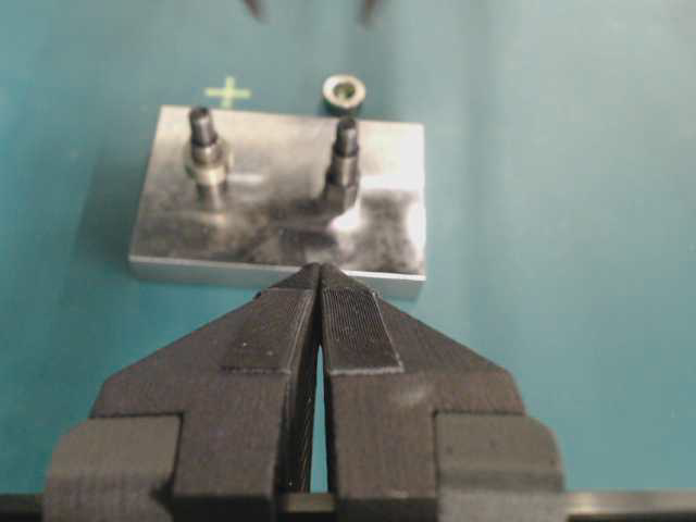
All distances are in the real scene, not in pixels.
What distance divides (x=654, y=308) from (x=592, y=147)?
0.096 metres

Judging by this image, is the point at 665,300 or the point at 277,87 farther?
the point at 277,87

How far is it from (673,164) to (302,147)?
0.202m

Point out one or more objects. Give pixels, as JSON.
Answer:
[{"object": "metal ring", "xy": [207, 170]}]

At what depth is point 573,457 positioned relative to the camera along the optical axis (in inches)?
11.57

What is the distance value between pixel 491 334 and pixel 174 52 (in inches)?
9.22

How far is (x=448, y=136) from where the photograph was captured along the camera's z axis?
0.374 metres

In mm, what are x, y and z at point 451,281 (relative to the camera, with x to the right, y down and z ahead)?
(56, 12, 331)

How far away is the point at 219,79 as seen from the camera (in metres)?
0.383

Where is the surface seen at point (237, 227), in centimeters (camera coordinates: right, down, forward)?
(-4.5, -1.3, 31.5)

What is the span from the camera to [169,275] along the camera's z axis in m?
0.316

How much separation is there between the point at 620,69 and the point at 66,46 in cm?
32.0

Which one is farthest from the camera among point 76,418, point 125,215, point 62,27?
point 62,27

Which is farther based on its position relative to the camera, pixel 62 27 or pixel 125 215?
pixel 62 27

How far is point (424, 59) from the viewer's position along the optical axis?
400 mm

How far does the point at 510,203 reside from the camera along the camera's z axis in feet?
1.163

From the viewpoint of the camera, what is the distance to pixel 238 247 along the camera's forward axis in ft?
1.016

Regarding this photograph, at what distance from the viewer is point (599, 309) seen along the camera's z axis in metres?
0.328
